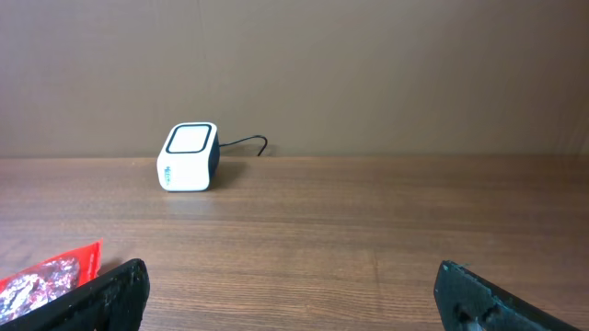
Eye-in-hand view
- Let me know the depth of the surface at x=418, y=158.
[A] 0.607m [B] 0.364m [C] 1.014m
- [A]
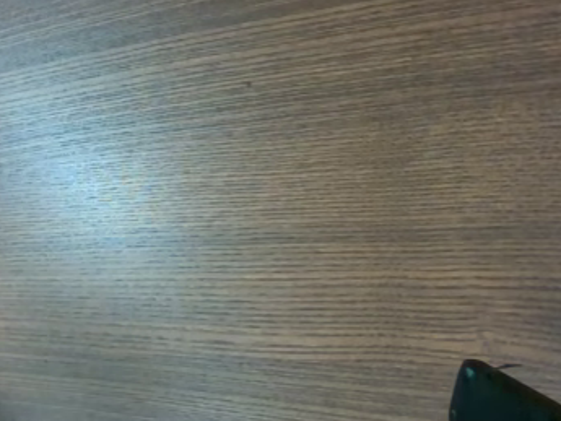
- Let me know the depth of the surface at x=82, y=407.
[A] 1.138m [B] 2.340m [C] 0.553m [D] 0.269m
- [D]
